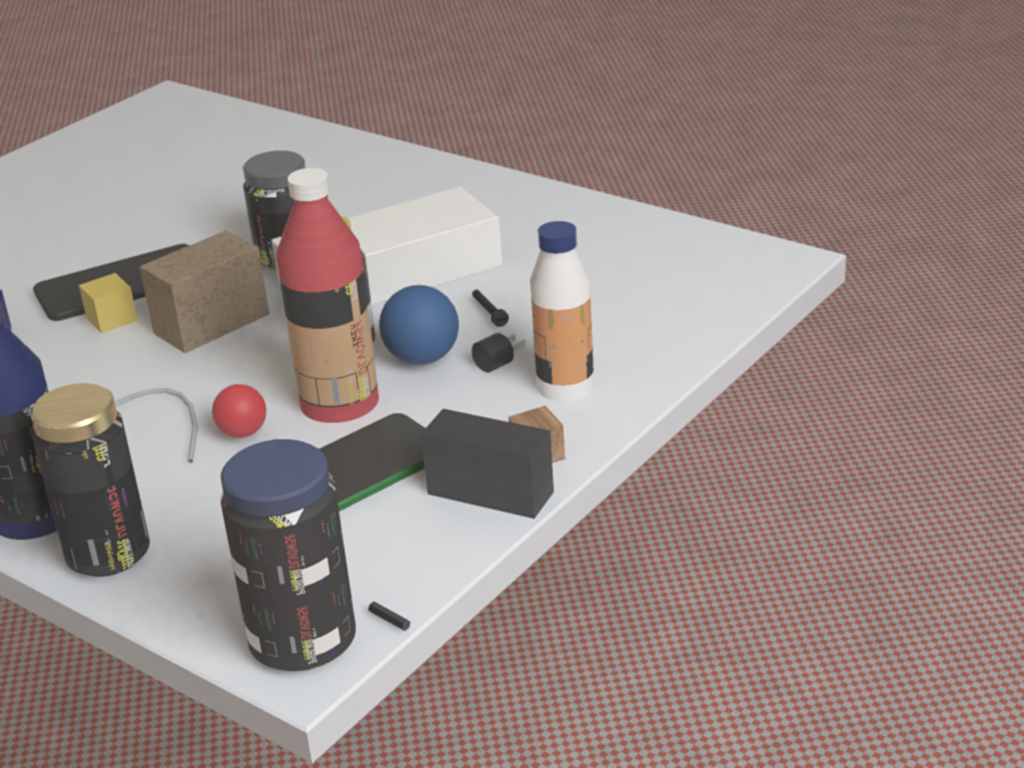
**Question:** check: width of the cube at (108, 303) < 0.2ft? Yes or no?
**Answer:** yes

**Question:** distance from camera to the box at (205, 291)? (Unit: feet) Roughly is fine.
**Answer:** 5

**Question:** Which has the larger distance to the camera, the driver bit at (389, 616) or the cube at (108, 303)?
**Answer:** cube

